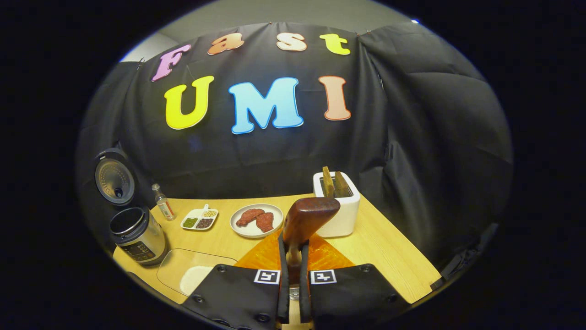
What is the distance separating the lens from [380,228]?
376 mm

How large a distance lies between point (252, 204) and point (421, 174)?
840 mm

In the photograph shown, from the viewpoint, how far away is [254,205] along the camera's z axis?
58.5 cm

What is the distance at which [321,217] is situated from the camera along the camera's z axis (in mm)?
82

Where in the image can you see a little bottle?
(163, 201)

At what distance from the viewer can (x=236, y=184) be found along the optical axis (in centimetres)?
77.4

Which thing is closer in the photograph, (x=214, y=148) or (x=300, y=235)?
(x=300, y=235)

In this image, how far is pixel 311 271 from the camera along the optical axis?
0.211 feet

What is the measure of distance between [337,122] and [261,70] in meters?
0.56

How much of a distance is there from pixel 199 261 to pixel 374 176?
1.01 m

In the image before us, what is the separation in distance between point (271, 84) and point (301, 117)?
0.886ft

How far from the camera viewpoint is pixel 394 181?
0.71m

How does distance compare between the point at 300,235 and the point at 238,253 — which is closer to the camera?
the point at 300,235

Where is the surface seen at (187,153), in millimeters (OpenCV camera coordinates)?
(-600, -87, 659)

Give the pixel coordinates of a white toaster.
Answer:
(339, 211)

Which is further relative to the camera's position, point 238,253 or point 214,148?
point 214,148

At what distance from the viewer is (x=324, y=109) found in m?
0.76

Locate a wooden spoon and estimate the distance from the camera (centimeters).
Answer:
(307, 220), 8.2 centimeters

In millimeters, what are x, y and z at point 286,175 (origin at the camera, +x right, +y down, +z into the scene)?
(-48, 49, 820)

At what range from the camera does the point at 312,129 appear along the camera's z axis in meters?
0.78

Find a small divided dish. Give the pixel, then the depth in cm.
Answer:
(200, 219), 49.0 cm

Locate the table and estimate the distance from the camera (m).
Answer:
(389, 247), 0.288 m
